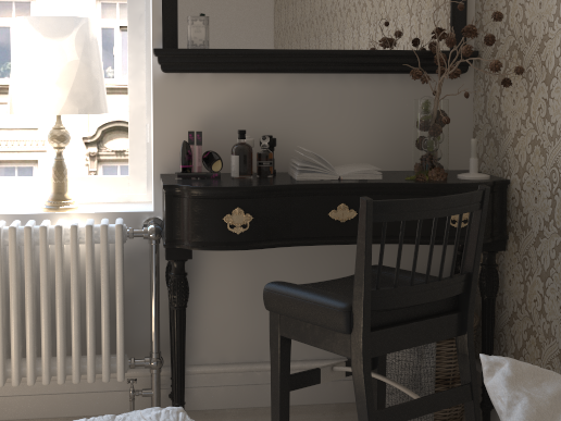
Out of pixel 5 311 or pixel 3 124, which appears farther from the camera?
pixel 3 124

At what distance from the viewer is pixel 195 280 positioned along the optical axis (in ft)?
10.9

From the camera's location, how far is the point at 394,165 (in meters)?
3.37

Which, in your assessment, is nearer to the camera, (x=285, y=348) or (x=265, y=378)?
(x=285, y=348)

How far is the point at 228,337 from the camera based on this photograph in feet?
11.0

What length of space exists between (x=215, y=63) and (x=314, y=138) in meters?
0.43

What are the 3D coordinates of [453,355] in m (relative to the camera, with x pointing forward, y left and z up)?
(3.09, -0.55, -0.46)

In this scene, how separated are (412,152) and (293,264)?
583 millimetres

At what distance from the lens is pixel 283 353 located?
2.63m

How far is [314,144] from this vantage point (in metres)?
3.31

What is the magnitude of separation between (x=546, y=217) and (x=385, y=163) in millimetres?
714

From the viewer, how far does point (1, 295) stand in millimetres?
3065

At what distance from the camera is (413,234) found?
2.99 metres

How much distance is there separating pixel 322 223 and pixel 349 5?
0.80m

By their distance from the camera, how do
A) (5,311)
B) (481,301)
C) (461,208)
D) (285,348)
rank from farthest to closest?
(481,301) → (5,311) → (285,348) → (461,208)

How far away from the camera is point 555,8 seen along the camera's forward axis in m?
2.70

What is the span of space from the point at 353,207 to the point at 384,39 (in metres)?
0.68

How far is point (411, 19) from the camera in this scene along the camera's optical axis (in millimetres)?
3301

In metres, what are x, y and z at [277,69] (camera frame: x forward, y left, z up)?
(3.23, 0.01, 0.48)

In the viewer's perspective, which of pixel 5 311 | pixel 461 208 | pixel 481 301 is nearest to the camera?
pixel 461 208

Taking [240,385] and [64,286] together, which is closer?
[64,286]

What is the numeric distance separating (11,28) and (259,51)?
0.90 m

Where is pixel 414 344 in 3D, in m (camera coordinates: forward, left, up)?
(2.51, -0.35, -0.35)
